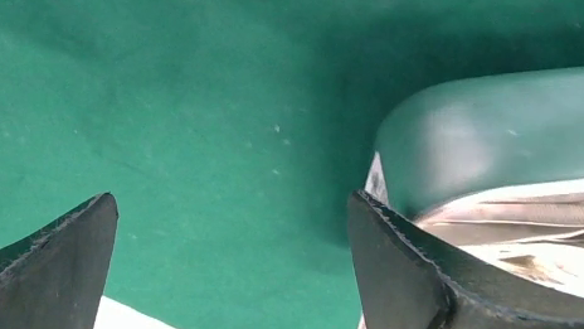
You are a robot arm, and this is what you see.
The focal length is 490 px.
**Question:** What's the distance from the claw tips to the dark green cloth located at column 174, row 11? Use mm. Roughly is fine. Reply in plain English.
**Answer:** That's about 70 mm.

